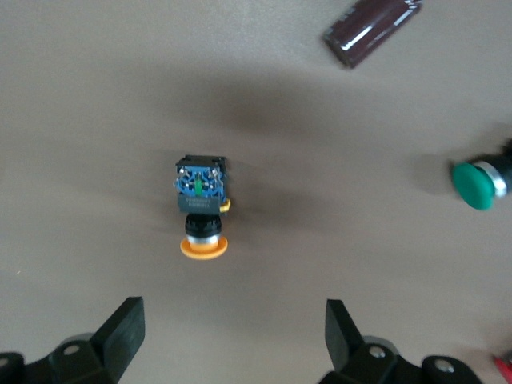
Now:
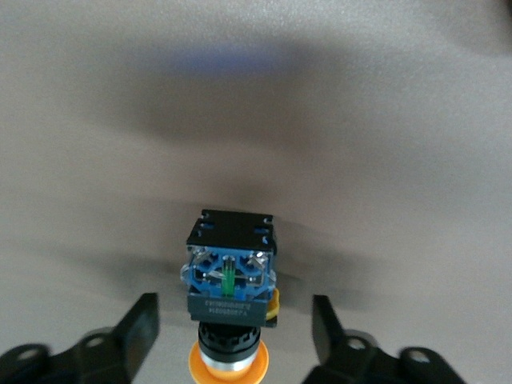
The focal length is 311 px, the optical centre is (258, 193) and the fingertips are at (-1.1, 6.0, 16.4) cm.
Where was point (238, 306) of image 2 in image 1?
[204, 201]
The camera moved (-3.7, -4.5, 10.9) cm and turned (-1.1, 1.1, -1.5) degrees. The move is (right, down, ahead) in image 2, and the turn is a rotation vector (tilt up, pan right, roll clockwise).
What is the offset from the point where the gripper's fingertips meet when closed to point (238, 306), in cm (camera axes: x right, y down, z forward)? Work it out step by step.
Same point in image 1: (204, 201)
Lens distortion: small
With the camera's turn undone = (204, 201) rotated by (1.1, -1.1, 1.5) degrees = (198, 194)
Parallax in y = 194 - 306 = -112 px
Pixels from centre = 194 - 193 = 1 px
Depth = (focal length * move down - pixels from centre * move ahead) / parallax = (311 * (-4.5) - 1 * 10.9) / (-112) = (-1399.5 - 10.9) / (-112) = -1410.4 / (-112) = 12.6 cm
Right of the camera = (x - centre x) * depth / focal length = (238 - 258) * 12.6 / 311 = -0.8 cm
Down from the camera = (y - centre y) * depth / focal length = (306 - 193) * 12.6 / 311 = 4.6 cm
Offset = (right, down, depth) - fingertips = (-0.8, 4.6, 12.6) - (-1.1, 6.0, 16.4) = (0.3, -1.4, -3.8) cm
Between the fingers? maybe
